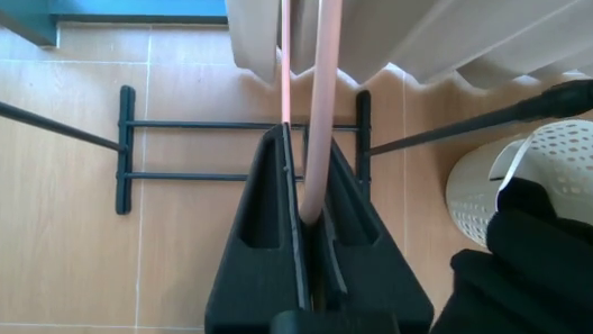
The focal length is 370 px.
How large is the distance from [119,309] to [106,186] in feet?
1.22

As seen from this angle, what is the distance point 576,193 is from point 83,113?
1.50 meters

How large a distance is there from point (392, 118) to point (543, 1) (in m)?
0.56

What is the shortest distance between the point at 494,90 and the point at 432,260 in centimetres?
58.4

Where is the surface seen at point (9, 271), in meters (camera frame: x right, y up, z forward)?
(-0.863, -0.316, 1.036)

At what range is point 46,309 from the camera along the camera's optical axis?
1.04 meters

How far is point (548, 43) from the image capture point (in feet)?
2.83

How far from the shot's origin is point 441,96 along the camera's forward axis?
1.20 m

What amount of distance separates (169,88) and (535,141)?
1102 mm

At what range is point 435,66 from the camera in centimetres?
103.8

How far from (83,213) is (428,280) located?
1.07 m

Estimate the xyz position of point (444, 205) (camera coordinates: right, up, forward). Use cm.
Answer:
(45.7, -11.8, 117.8)

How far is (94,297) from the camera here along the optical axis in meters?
1.06

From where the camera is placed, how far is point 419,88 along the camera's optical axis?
3.924 ft

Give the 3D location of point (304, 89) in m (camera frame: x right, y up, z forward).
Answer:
(0.024, 0.243, 1.137)

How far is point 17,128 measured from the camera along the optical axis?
3.480 ft

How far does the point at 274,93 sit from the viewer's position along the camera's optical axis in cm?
114.4

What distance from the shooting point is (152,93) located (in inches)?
43.34
